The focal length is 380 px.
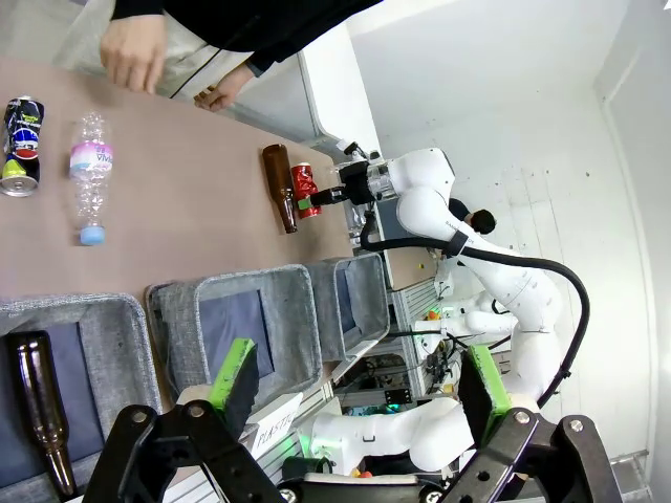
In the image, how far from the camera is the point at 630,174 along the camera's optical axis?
2652 millimetres

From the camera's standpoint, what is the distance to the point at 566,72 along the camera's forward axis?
2658 millimetres

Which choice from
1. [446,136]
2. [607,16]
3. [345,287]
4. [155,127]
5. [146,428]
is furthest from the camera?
[446,136]

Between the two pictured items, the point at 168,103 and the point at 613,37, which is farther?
the point at 613,37

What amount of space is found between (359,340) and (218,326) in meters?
0.484

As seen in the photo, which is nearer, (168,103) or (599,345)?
(168,103)

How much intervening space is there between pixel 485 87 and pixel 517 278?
9.343 feet

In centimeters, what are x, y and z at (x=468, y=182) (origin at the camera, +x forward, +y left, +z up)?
(350.5, -129.2, 72.3)

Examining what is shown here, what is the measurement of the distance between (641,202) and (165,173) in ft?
11.832

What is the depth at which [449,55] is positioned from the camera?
242.4 centimetres

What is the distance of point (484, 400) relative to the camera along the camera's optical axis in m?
0.110

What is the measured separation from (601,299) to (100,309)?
373.1cm

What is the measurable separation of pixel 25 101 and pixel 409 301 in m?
1.940

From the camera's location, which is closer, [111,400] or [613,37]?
[111,400]

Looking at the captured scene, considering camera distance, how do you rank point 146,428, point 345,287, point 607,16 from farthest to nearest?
point 607,16, point 345,287, point 146,428

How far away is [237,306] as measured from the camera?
0.647m

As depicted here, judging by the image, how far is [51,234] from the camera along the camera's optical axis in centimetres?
37.1

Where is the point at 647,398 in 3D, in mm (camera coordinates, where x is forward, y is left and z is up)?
(2598, -3032, -1377)

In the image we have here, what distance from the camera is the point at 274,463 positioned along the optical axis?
82.6cm

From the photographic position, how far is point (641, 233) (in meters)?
2.649

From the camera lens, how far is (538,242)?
3.214 m

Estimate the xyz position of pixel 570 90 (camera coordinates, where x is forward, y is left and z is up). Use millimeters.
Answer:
(2943, -2286, 1617)

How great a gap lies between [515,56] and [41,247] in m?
3.143
